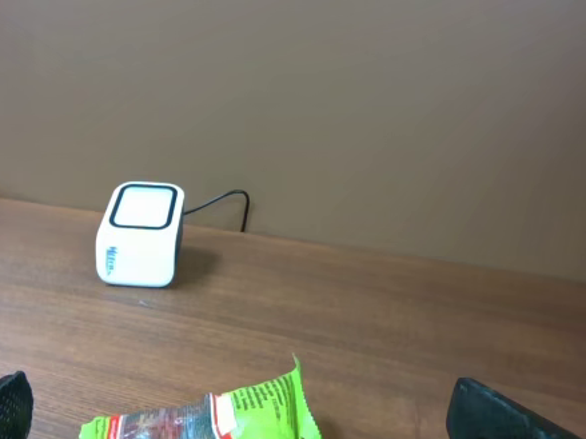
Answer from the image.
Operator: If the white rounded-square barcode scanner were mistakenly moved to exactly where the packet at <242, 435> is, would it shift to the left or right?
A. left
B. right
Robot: B.
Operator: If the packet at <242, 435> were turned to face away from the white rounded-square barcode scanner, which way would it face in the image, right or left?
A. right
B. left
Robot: A.
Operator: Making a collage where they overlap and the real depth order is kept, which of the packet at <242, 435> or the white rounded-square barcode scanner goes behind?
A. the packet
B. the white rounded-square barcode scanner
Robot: B.
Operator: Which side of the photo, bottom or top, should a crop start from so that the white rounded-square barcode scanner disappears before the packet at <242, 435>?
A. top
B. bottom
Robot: A.
